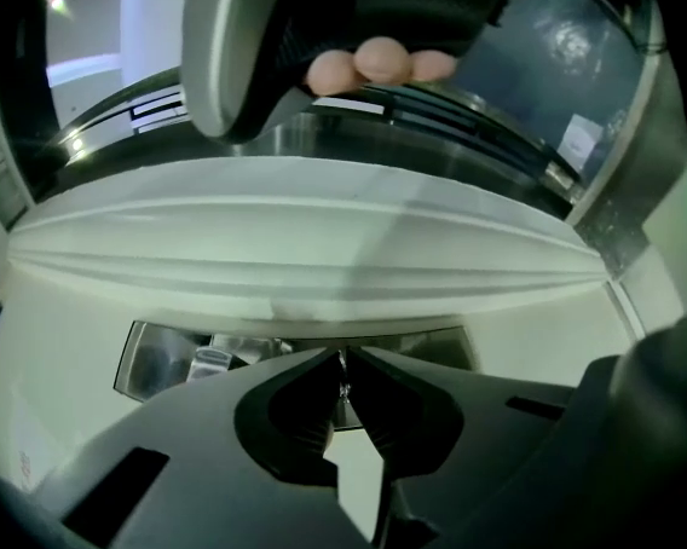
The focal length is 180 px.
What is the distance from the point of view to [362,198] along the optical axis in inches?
6.89

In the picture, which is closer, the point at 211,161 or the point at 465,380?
the point at 465,380

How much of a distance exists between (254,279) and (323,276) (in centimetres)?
5.3

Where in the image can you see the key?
(341, 392)

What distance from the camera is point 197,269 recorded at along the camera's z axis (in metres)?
0.126

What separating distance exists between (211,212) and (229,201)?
0.81 inches

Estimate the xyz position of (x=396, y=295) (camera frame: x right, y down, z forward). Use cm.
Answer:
(4.2, 1.7, 14.4)

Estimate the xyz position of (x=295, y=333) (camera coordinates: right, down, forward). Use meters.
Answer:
(-0.038, 0.047, 0.141)

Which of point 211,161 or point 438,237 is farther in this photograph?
point 211,161

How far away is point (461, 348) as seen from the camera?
159 millimetres

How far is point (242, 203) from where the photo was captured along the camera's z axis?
6.02 inches

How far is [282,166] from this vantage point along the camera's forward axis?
10.47 inches

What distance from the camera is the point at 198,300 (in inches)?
4.83

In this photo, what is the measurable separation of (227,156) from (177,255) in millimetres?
265

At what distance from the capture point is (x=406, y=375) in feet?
0.233

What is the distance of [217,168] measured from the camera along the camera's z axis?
0.247 meters

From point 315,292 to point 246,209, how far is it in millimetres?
102

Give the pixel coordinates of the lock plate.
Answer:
(161, 359)

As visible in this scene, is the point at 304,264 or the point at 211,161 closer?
the point at 304,264
